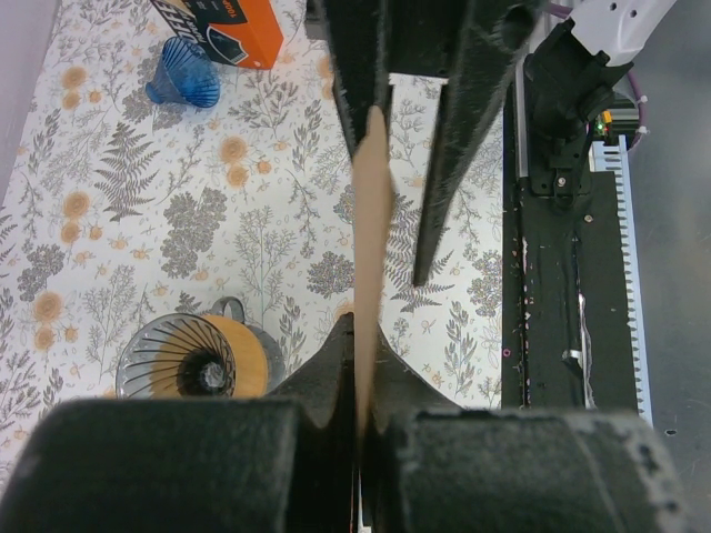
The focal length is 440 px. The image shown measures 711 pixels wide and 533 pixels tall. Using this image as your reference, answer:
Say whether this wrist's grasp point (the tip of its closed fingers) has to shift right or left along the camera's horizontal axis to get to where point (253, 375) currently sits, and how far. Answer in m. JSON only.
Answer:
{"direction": "left", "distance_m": 0.102}

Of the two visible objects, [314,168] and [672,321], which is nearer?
[672,321]

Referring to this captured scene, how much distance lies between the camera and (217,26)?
21.76 inches

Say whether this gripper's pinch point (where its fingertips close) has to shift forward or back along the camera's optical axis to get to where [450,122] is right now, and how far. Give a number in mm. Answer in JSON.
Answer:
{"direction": "back", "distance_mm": 35}

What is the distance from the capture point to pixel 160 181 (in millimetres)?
605

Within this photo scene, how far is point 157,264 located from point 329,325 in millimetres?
249

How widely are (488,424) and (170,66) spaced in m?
0.670

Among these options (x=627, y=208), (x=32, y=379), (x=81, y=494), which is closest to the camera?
(x=81, y=494)

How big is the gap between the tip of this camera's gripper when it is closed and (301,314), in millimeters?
396

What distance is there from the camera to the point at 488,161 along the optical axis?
0.553m

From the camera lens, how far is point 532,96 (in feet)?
1.807

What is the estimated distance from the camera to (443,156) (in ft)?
0.391

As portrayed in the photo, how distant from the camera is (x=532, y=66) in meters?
0.452

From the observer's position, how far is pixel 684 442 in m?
0.451

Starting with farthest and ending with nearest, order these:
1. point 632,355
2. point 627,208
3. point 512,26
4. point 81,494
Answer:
1. point 627,208
2. point 632,355
3. point 512,26
4. point 81,494

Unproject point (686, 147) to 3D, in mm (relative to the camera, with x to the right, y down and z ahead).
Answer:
(394, -147, 523)

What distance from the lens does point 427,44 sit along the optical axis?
148 millimetres

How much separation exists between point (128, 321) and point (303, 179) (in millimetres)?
294

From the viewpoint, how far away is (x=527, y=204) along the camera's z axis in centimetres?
53.1

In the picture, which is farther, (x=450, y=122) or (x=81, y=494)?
(x=450, y=122)

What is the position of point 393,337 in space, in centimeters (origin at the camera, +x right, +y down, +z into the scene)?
(3.7, 8.2, 51.7)

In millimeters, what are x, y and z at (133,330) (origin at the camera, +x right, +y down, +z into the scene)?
(-295, 81, 558)

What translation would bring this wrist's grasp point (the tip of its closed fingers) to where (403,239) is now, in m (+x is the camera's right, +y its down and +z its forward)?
(0.054, -0.055, 0.394)

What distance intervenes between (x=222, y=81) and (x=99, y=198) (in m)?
0.242

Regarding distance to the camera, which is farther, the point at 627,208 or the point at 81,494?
the point at 627,208

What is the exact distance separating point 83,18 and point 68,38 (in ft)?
0.137

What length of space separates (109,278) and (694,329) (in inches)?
28.17
